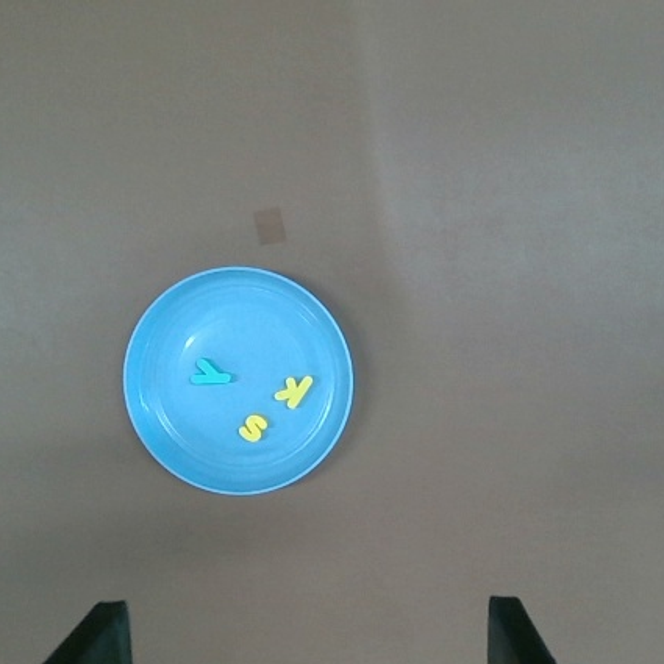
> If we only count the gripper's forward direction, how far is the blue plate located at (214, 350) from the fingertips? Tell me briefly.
About 379 mm, forward only.
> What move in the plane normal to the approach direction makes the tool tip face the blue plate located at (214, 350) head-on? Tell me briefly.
Jog 110 mm left and 57 mm up.
